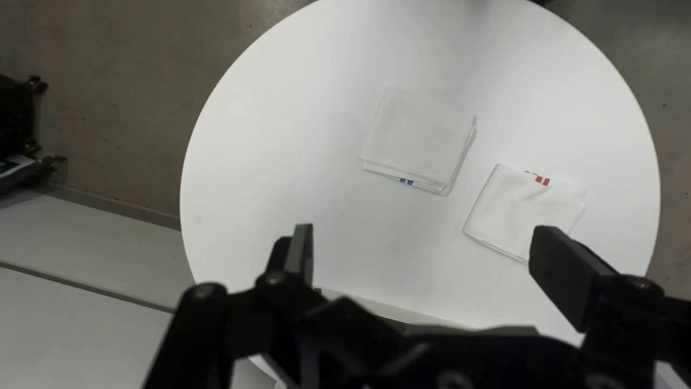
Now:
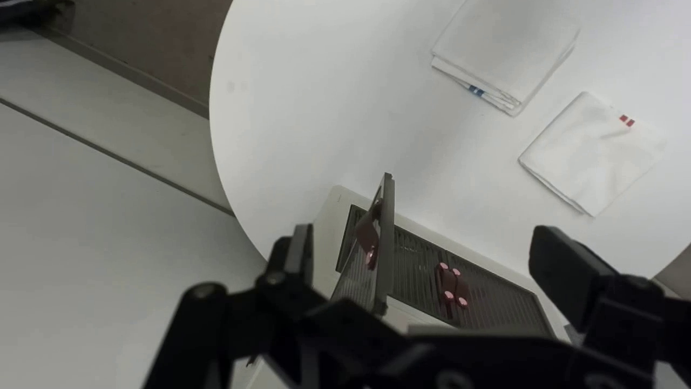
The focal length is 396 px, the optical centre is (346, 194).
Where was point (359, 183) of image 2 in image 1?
[329, 280]
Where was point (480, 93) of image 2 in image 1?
[410, 182]
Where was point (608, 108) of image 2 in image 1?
[523, 173]
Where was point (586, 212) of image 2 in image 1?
hidden
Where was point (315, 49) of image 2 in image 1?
[263, 175]
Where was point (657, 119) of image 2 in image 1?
[569, 173]
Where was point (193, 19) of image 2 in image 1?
[171, 151]
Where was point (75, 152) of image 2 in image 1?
[74, 299]
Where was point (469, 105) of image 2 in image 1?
[405, 194]
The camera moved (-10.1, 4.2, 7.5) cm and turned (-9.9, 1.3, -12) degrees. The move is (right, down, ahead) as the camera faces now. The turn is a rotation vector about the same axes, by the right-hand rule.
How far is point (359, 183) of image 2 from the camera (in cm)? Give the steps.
Match in image 1: (329, 280)
Lens distortion: small
Corrected for the turn = (329, 280) rotated by (9.9, -1.3, 12) degrees = (310, 205)
Shift in x = 310 - 359 = -49 px
Pixels from centre = 310 - 346 = -36 px
Depth = (focal length · move right - pixels from centre · move ahead) / shift = (396 · (-10.1) - (-36) · 7.5) / (-49) = (-3999.6 - (-270)) / (-49) = -3729.6 / (-49) = 76.1 cm
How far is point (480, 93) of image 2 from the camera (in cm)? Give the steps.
Match in image 1: (410, 182)
Lens distortion: small
Corrected for the turn = (410, 182) rotated by (9.9, -1.3, 12) degrees = (410, 126)
Shift in x = 410 - 480 = -70 px
Pixels from centre = 410 - 346 = 64 px
Depth = (focal length · move right - pixels from centre · move ahead) / shift = (396 · (-10.1) - 64 · 7.5) / (-70) = (-3999.6 - 480) / (-70) = -4479.6 / (-70) = 64.0 cm
